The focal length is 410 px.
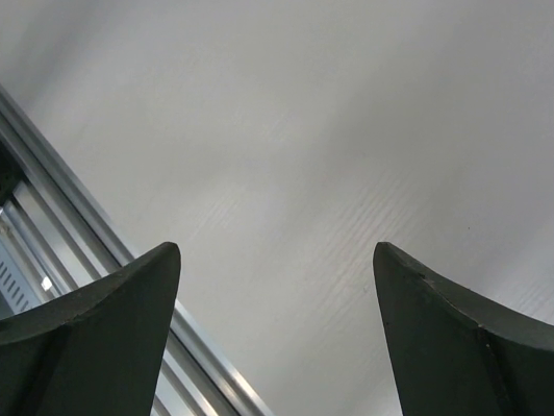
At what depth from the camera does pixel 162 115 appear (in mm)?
420

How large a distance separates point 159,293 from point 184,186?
285 millimetres

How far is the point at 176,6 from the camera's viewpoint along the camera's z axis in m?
0.427

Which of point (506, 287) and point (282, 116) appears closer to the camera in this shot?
point (506, 287)

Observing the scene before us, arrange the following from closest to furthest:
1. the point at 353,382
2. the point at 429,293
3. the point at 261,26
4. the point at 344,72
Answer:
1. the point at 429,293
2. the point at 353,382
3. the point at 344,72
4. the point at 261,26

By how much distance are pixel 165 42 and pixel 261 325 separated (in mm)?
306

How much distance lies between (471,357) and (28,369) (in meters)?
0.074

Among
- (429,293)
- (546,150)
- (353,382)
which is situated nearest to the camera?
(429,293)

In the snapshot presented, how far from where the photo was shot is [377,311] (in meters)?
0.316

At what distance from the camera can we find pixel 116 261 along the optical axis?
42.7 centimetres

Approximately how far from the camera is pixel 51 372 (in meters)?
0.068

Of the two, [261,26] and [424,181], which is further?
[261,26]

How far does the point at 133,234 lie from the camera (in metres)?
0.420

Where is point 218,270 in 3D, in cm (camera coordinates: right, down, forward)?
(-5.4, 5.7, 37.6)

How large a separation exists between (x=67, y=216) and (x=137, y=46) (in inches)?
8.06

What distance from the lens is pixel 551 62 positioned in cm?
28.2

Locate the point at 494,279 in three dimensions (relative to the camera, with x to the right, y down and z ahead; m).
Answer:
(0.154, 0.051, 0.286)

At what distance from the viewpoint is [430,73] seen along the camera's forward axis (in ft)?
1.035

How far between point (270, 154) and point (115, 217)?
18.6 centimetres

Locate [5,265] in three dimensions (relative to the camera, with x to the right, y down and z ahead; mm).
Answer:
(-323, 68, 490)

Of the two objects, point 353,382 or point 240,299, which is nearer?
point 353,382

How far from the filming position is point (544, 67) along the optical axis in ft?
0.932

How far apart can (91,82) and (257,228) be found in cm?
27.6
